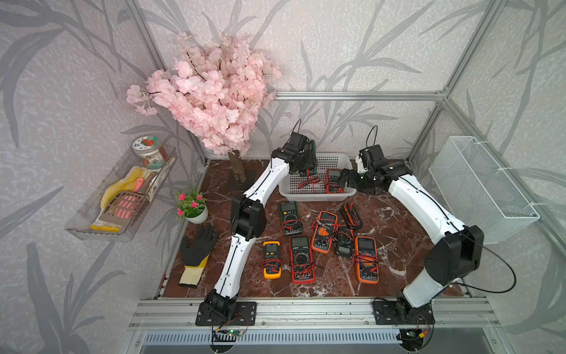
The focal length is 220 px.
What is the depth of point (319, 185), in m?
1.109
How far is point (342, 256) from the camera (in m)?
0.872
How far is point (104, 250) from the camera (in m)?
0.648
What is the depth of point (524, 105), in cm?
65.3
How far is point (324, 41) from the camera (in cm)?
82.3
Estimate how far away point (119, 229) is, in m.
0.599
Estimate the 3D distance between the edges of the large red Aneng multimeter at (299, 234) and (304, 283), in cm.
18.8
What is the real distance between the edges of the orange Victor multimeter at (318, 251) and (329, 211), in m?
0.177
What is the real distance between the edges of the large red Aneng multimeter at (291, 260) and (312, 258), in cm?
8.5
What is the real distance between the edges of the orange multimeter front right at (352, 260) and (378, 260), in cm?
9.9
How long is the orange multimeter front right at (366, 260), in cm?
17.8
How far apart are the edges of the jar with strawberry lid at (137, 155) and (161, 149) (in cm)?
7.4
